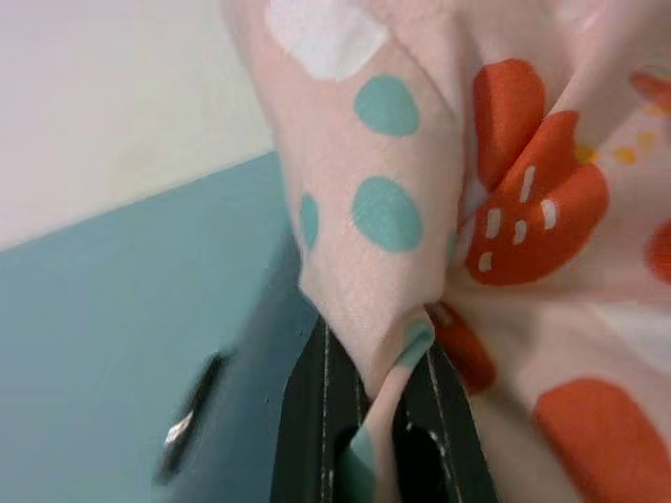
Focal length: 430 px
Input: Give me the depth of the blanket at pixel x=472, y=211.
Output: 9.3 centimeters
Input: Checking: how far is the point at x=374, y=423 from my camera right now?
Output: 6.3 centimeters
Input: Q: distance between the point at x=445, y=389 and the blanket at pixel x=472, y=211?
Output: 4.2 centimeters
Input: I need to know: is the point at x=445, y=389 nearer the camera than the point at x=515, y=241 is?
Output: yes
Input: How far is the point at x=374, y=423 located from the point at x=515, y=241?
Output: 5.2 centimeters
